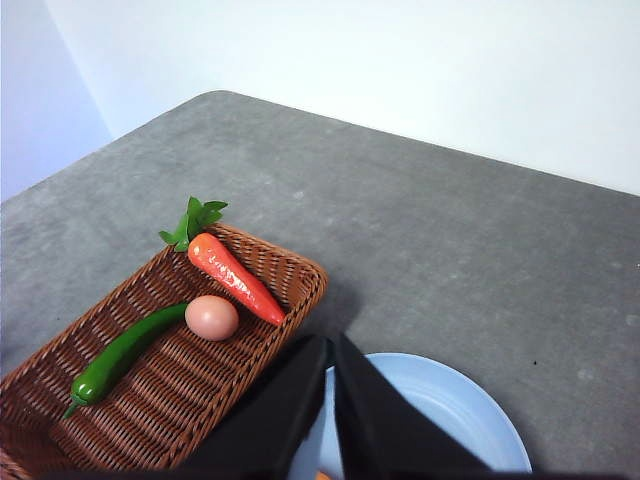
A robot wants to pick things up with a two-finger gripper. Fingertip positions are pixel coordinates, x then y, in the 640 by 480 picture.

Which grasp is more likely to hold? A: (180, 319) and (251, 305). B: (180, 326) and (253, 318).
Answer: B

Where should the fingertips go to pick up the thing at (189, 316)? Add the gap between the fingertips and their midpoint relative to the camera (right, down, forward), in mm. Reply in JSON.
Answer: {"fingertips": [[182, 331], [248, 323]], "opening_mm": 68, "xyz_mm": [-115, 91, 462]}

